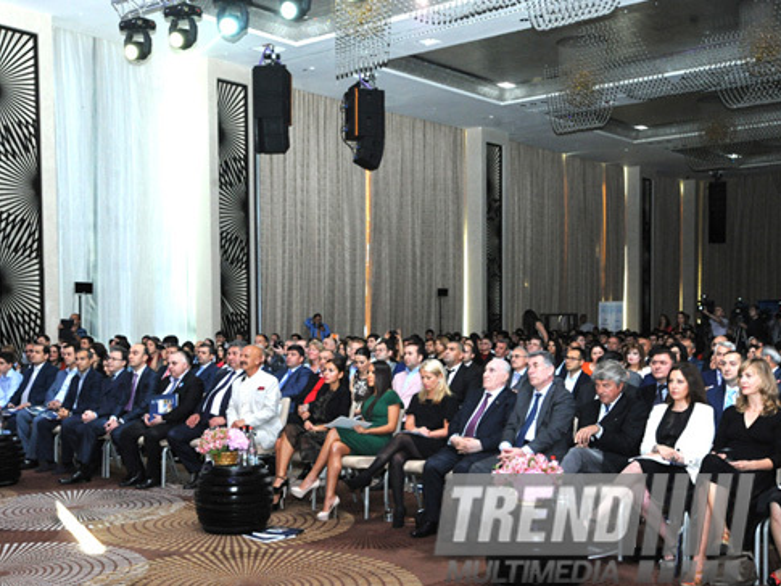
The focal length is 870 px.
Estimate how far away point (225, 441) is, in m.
5.90
